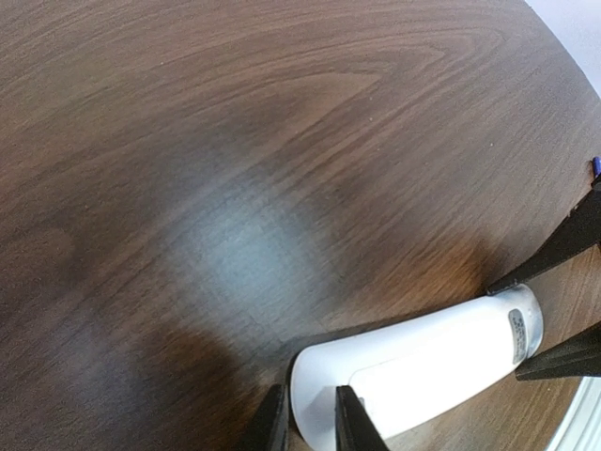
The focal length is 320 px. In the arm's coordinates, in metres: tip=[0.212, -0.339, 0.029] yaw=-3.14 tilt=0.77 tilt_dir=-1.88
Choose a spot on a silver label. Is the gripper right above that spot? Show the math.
Silver label: pixel (516, 319)
Where the gripper would land: (307, 395)
Gap right in the picture ≈ 0.105 m
Gap up in the picture ≈ 0.023 m
Picture right, in the arm's axes = (cos(yaw), sin(yaw)) = (cos(-3.14), sin(-3.14)) = (-1.000, -0.002)
Picture up, in the arm's axes = (-sin(yaw), cos(yaw)) = (0.002, -1.000)
Move = gap right × picture right + gap up × picture up = 0.105 × (-1.000, -0.002) + 0.023 × (0.002, -1.000) = (-0.105, -0.023) m
Goal = tip + move = (0.212, -0.339) + (-0.105, -0.023) = (0.107, -0.362) m
Distance to move = √((-0.105)² + (-0.023)²) = 0.107 m
Lined up (within 0.02 m)? 0.107 ≥ 0.02, so no
